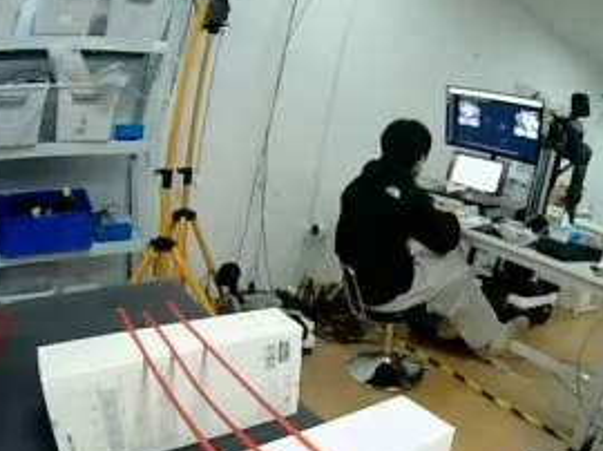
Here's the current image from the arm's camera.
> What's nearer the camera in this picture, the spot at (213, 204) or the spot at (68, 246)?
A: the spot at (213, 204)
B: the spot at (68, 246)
B: the spot at (68, 246)
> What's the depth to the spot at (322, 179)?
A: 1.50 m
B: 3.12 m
B: 3.12 m
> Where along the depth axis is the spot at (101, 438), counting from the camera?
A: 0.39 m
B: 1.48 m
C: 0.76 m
A: 0.39 m
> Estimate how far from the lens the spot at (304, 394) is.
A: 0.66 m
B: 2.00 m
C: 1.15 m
B: 2.00 m
